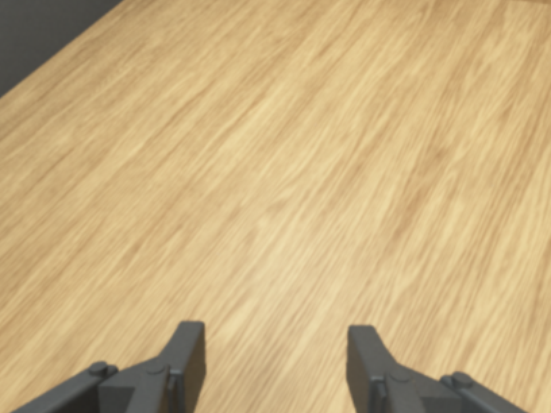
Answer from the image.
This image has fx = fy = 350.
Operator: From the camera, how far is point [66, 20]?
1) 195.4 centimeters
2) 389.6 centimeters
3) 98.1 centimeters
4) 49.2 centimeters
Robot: 4
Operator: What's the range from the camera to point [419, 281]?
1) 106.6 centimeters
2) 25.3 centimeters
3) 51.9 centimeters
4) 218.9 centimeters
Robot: 2
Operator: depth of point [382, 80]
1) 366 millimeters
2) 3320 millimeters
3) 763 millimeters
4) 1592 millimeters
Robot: 1
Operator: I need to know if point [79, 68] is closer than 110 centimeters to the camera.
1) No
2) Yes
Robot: 2
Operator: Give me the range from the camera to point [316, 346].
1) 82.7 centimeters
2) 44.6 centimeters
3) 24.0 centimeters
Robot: 3
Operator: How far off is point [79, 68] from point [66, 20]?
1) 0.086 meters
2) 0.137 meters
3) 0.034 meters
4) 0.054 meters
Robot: 1
